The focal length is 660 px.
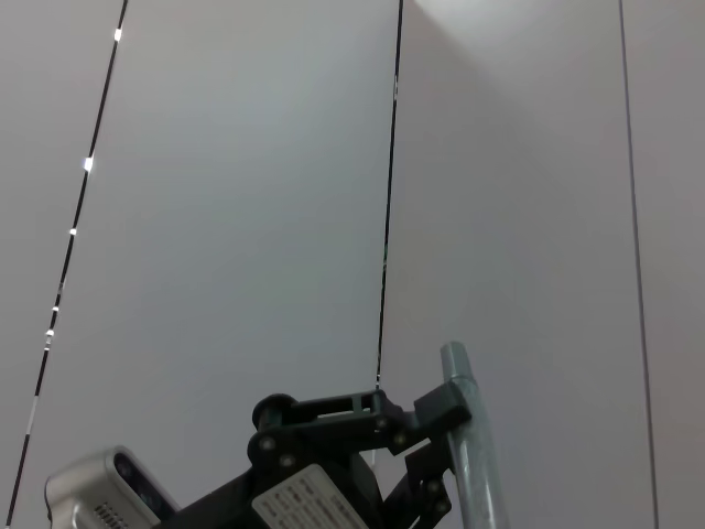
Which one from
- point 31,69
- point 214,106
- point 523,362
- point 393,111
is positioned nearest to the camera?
point 523,362

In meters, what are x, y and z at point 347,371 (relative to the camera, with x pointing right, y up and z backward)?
(-0.016, -0.139, -0.876)

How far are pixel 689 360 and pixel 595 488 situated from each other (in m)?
0.138

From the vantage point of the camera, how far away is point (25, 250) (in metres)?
0.732

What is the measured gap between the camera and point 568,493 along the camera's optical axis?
60.4 cm

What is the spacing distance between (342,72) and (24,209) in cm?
48.9

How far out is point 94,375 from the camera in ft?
2.402

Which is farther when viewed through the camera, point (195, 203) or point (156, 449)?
point (195, 203)

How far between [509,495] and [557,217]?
0.933 ft

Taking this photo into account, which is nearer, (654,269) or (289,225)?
(654,269)

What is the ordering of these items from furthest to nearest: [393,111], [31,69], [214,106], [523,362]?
[393,111] → [214,106] → [31,69] → [523,362]

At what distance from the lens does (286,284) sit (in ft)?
2.844

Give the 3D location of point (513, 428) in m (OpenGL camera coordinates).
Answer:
(0.156, -0.164, -0.678)

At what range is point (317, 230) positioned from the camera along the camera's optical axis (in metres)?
0.910

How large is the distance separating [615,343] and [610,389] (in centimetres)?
4.1

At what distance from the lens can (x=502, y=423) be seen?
692 mm

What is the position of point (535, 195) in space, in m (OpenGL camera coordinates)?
(0.192, 0.077, -0.729)

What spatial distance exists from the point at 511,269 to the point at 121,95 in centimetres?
51.8

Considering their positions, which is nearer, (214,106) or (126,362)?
(126,362)

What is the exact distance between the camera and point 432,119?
3.080ft

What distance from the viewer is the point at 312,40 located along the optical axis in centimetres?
99.3

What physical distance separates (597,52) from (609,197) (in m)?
0.165

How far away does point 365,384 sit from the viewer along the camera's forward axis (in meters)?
0.884
